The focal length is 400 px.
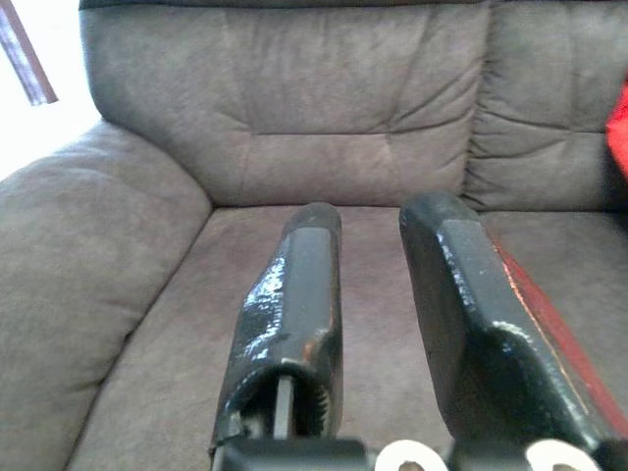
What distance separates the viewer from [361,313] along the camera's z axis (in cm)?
46.6

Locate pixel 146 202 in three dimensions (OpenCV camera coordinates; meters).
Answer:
(-0.240, -0.034, 0.576)

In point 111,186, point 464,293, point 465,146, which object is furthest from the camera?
point 465,146

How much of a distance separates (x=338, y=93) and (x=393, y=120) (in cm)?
9.9

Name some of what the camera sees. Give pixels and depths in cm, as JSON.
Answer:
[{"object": "seat cushion", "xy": [240, 250], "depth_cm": 58.6}]

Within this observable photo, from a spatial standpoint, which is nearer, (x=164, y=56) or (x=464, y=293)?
(x=464, y=293)

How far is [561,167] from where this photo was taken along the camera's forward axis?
62.6cm

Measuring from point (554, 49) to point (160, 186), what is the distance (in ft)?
2.068

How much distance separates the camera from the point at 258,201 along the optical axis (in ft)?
2.261

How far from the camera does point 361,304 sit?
18.74 inches

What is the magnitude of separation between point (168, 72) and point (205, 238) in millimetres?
266

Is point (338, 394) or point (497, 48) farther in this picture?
point (497, 48)

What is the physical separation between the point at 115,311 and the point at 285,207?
1.045 feet

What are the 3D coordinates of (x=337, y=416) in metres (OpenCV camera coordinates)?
(0.004, 0.033, 0.067)

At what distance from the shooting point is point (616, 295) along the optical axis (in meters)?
0.474

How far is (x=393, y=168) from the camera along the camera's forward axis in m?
0.651

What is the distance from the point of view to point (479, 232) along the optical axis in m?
0.070

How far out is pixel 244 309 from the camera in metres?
0.066
